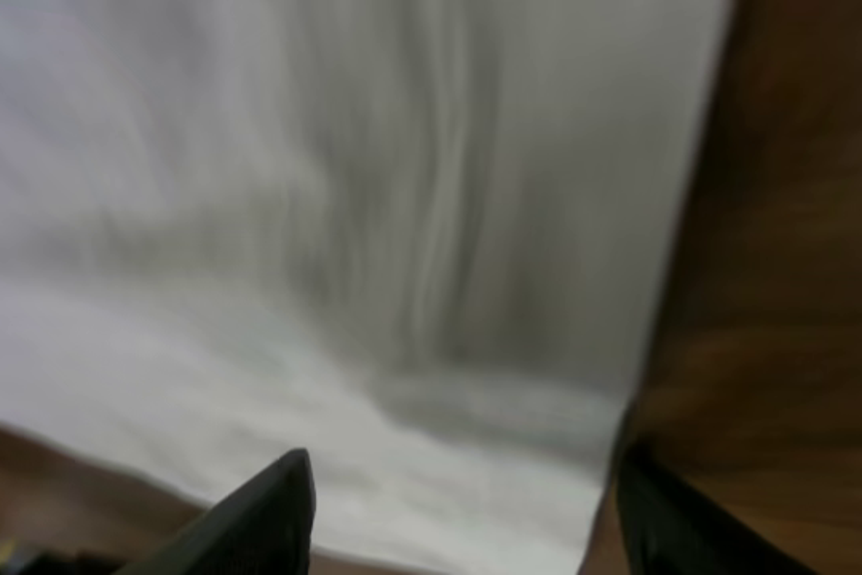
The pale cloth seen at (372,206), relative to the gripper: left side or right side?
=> left
